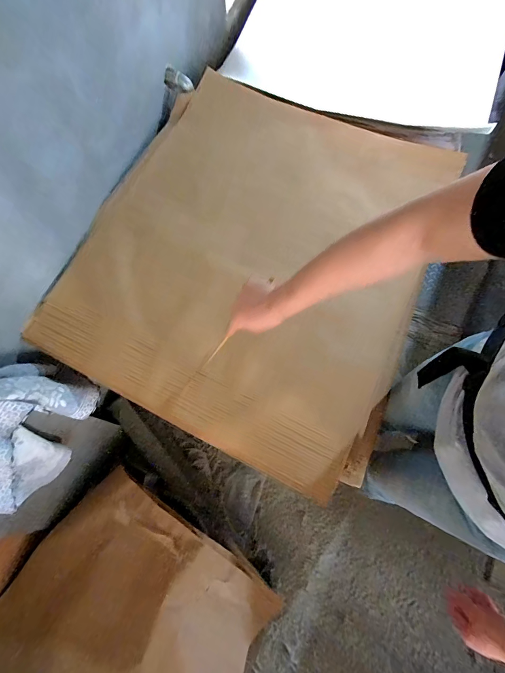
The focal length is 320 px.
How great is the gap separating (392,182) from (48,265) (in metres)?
0.84

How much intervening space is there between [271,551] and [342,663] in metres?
0.39

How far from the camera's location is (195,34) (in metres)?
0.88

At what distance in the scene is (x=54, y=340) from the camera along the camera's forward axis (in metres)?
0.66

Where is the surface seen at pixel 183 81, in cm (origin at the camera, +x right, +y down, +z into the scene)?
(-18.0, -66.4, 84.7)

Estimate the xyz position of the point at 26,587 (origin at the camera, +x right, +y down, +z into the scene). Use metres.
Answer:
(-0.622, 0.692, 0.833)

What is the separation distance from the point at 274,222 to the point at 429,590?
1304mm

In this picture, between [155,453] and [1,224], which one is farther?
[155,453]

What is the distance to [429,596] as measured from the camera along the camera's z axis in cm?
104.9

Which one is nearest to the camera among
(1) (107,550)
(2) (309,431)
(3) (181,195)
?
(2) (309,431)

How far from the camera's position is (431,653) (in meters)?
0.99

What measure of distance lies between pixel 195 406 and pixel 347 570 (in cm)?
95.3

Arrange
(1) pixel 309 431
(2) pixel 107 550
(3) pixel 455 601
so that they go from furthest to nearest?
(3) pixel 455 601
(2) pixel 107 550
(1) pixel 309 431

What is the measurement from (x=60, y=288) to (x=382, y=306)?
2.301ft

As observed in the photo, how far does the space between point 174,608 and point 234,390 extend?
71.4 cm

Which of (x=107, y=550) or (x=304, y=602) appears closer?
(x=107, y=550)

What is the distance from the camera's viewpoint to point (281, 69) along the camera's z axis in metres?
1.78

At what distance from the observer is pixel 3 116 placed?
21.90 inches

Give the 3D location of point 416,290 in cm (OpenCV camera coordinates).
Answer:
(32.3, -9.0, 63.4)

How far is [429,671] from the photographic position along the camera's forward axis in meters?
0.99

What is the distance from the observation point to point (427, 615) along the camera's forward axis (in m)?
1.03

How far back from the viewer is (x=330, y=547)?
1.13 m

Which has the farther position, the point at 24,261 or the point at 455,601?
the point at 455,601
